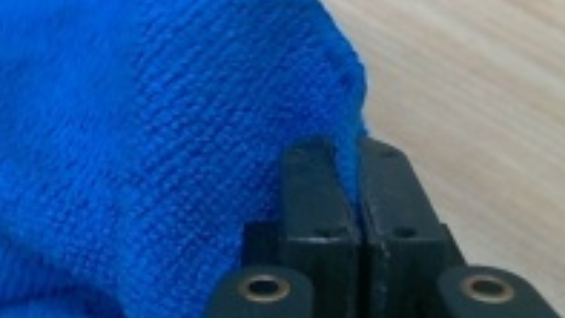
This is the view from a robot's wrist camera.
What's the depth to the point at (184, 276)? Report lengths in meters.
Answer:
About 0.096 m
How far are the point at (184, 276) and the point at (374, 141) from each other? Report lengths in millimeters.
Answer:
About 41 mm
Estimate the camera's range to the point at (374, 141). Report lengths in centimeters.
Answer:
About 11.1 cm
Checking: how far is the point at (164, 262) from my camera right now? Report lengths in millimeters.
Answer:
About 96 mm
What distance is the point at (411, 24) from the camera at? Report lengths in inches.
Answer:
About 6.7 in
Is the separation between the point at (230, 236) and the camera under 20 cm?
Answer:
Yes
